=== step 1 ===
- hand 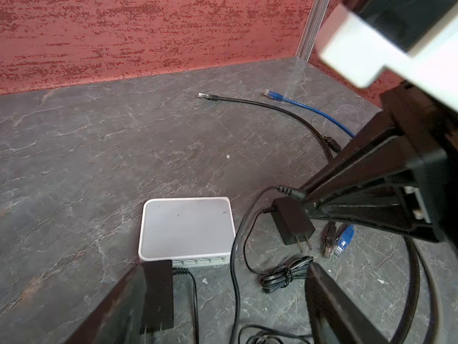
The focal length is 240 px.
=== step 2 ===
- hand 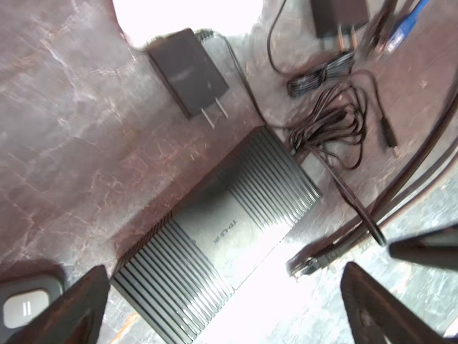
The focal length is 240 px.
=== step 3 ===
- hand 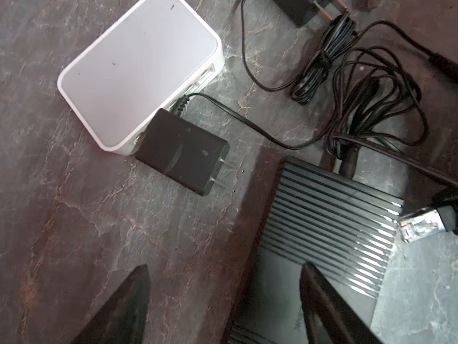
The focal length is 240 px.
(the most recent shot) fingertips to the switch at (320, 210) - 67 millimeters
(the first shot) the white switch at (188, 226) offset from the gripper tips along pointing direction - 139 millimeters
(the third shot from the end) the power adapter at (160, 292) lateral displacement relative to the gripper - left: 56 millimeters
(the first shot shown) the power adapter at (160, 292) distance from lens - 213 millimeters
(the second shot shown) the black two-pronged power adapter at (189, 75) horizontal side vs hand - left
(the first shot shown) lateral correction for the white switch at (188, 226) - left: 38 millimeters
